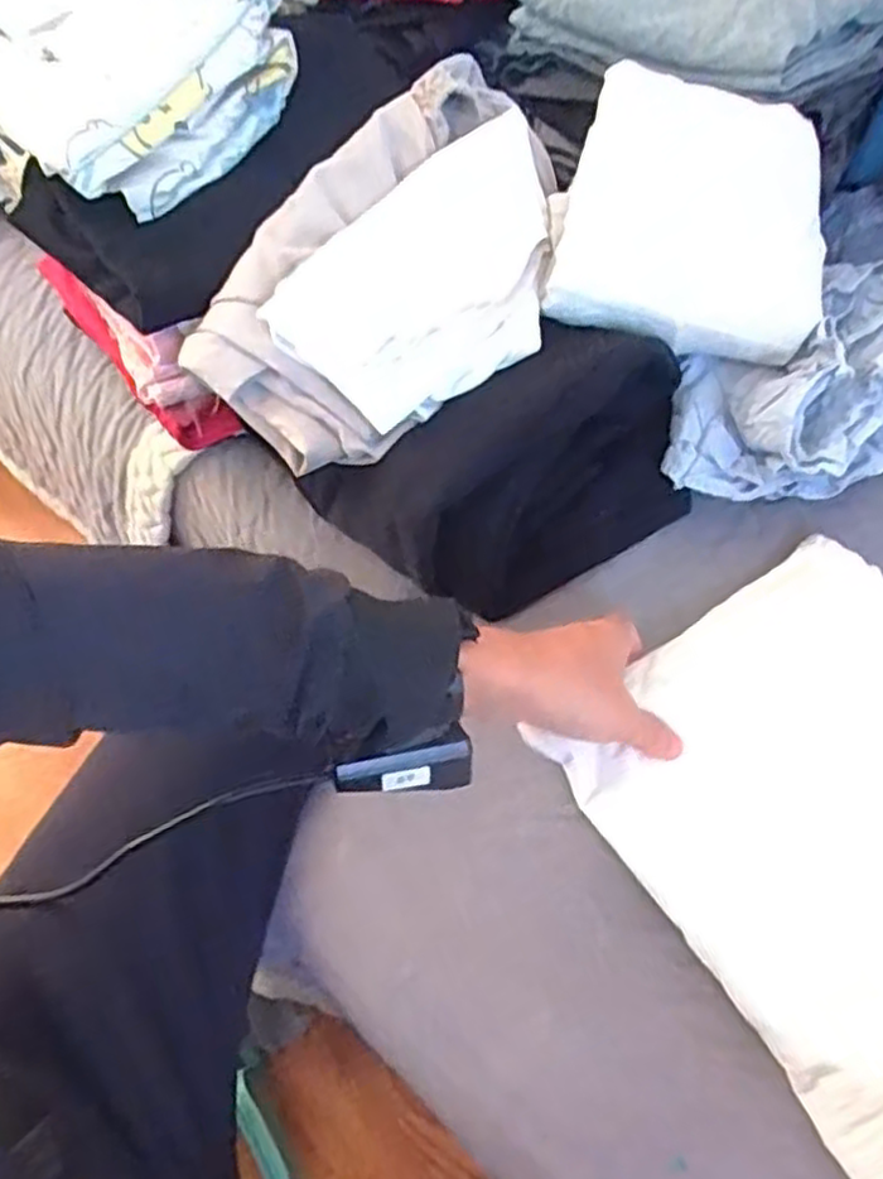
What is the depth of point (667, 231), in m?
0.519
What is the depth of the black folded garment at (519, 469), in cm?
54.2
